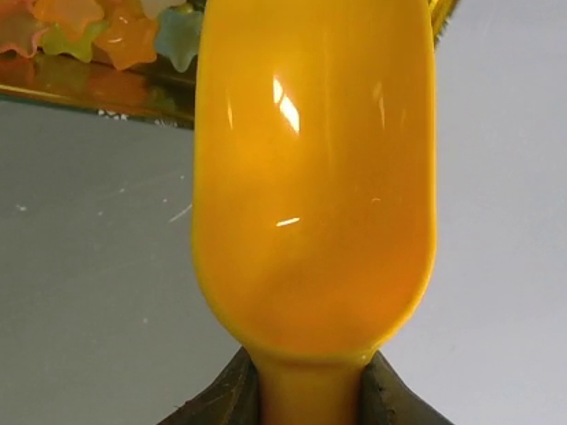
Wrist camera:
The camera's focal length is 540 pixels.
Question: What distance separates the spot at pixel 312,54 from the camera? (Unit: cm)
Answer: 10.4 cm.

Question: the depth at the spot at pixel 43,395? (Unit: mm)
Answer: 434 mm.

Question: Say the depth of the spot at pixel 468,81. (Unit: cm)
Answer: 48.8 cm.

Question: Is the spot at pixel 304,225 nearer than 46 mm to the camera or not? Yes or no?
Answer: No.

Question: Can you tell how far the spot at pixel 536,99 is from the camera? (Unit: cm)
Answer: 45.4 cm.

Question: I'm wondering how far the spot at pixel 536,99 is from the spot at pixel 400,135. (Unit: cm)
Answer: 40.7 cm.

